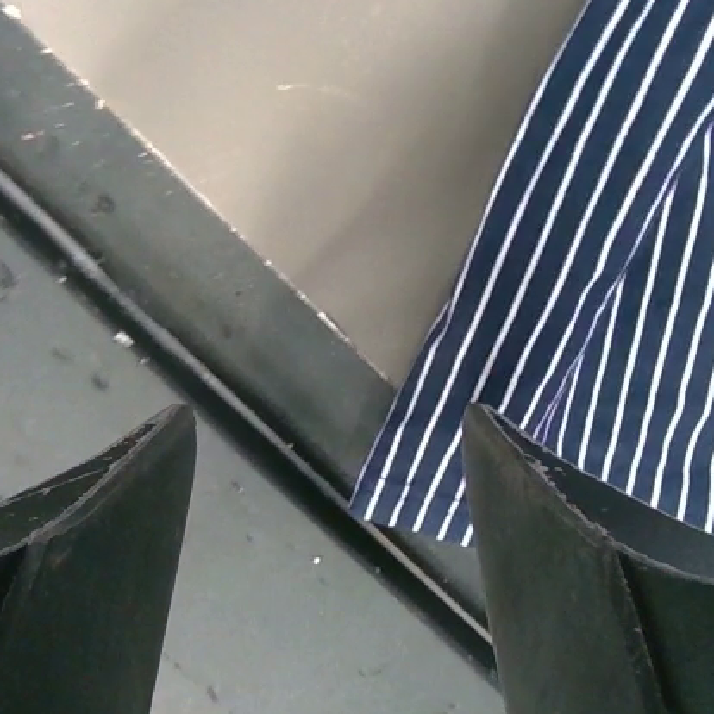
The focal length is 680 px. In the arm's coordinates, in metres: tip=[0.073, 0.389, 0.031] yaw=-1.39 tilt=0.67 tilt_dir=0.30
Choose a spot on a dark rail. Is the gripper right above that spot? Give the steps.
Dark rail: at (190, 278)
Going straight down, the gripper lands at: (338, 381)
Gap right in the picture ≈ -0.040 m
Gap up in the picture ≈ 0.025 m
Picture right, in the arm's axes = (cos(yaw), sin(yaw)) = (cos(-1.39), sin(-1.39)) = (0.180, -0.984)
Picture up, in the arm's axes = (-sin(yaw), cos(yaw)) = (0.984, 0.180)
Move = gap right × picture right + gap up × picture up = -0.040 × (0.180, -0.984) + 0.025 × (0.984, 0.180) = (0.017, 0.044) m
Goal = tip + move = (0.073, 0.389) + (0.017, 0.044) = (0.090, 0.433) m
Distance to move = √(0.017² + 0.044²) = 0.047 m
Lined up (within 0.02 m)? 0.047 ≥ 0.02, so no
